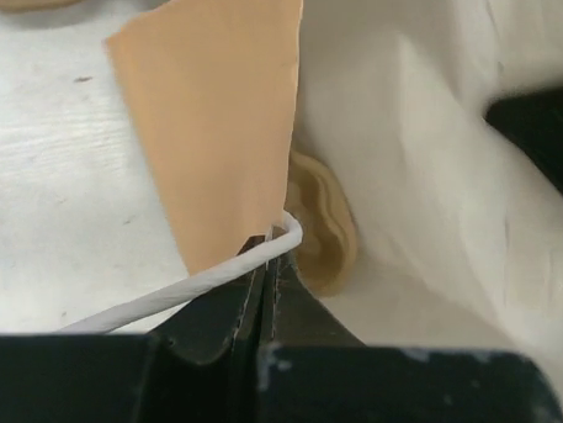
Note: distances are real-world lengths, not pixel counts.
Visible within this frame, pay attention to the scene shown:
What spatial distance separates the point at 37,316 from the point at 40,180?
0.119 metres

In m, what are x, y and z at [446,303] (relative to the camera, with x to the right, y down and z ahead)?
(0.081, 0.045, 0.237)

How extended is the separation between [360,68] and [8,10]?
28.5cm

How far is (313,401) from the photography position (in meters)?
0.031

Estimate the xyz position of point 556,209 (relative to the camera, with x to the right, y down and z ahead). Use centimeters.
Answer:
(11.4, -0.1, 19.9)

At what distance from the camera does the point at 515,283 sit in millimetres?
214

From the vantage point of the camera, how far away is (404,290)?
0.253 meters

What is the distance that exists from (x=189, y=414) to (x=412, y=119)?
20.8cm

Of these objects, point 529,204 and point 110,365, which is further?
point 529,204

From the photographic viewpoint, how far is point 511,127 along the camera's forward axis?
0.209 m

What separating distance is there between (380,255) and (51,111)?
31.6 centimetres

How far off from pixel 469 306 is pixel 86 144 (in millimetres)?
344

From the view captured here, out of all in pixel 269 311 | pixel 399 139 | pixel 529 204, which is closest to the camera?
pixel 269 311

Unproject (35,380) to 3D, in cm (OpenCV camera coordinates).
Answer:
(-1.6, 1.1, 3.2)

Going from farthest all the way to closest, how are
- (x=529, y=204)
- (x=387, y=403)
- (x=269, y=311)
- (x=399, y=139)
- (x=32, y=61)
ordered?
(x=32, y=61) → (x=399, y=139) → (x=529, y=204) → (x=269, y=311) → (x=387, y=403)

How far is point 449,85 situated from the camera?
21.9 cm

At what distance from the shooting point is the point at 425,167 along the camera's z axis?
0.234 metres

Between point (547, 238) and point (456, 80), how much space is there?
0.259 ft

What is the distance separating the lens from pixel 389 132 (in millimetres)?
241

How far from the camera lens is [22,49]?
404mm

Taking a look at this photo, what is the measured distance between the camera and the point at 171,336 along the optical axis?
0.076 m

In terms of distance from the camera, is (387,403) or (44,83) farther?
(44,83)

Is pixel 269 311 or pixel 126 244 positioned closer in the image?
pixel 269 311
